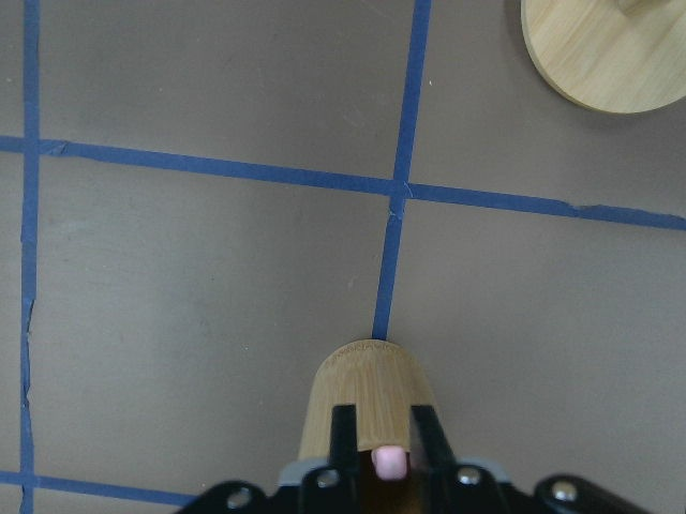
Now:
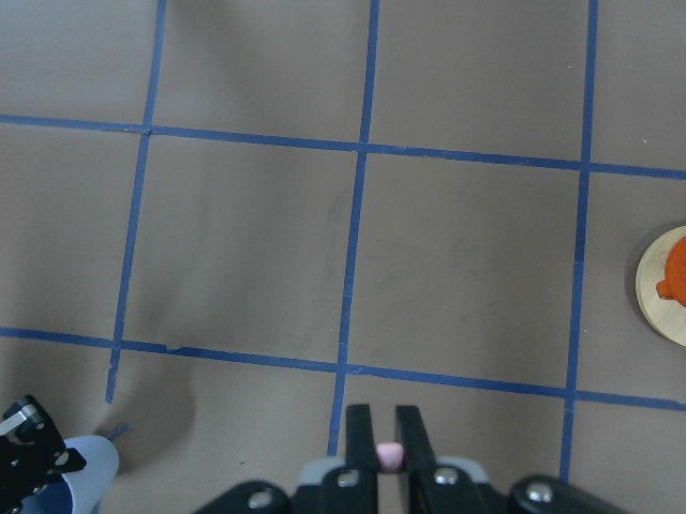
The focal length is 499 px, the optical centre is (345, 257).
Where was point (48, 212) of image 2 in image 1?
out of view
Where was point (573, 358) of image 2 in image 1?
[408, 129]
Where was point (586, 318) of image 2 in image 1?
[434, 60]
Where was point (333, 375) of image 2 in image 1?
[18, 157]
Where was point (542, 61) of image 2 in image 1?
out of view
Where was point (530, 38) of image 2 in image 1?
out of view
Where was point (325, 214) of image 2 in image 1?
out of view
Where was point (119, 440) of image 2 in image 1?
out of view
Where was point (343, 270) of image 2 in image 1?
out of view
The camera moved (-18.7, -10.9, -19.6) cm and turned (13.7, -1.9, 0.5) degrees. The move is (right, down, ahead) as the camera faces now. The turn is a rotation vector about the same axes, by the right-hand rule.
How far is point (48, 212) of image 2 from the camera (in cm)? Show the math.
In image 1: out of view, so can't triangulate
Depth by eye: about 55.5 cm
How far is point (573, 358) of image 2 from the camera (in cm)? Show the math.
In image 1: (408, 129)
Lens distortion: small
Corrected for the turn = (408, 129) rotated by (-13.7, 1.9, -0.5) degrees = (422, 250)
Parallax in x = 422 - 573 = -151 px
Pixels from centre = 422 - 345 = 77 px
Depth = (focal length * move right - pixels from centre * move ahead) / parallax = (499 * (-18.7) - 77 * (-19.6)) / (-151) = (-9331.3 - (-1509.2)) / (-151) = -7822.1 / (-151) = 51.8 cm
